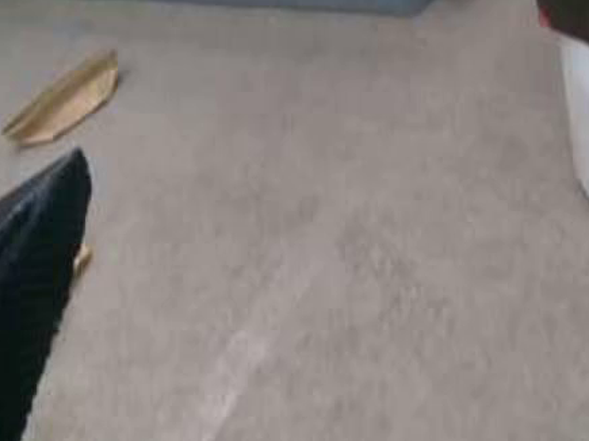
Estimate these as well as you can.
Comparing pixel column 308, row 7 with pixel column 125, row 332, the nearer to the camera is pixel column 125, row 332.
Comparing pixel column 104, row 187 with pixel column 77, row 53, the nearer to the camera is pixel column 104, row 187.
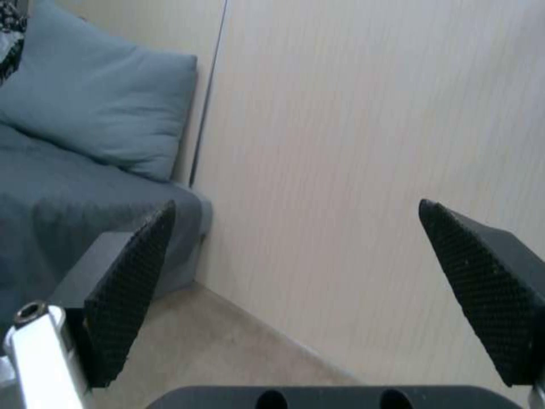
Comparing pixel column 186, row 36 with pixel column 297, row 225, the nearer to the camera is pixel column 297, row 225.
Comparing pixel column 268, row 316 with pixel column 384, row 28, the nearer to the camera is pixel column 384, row 28.
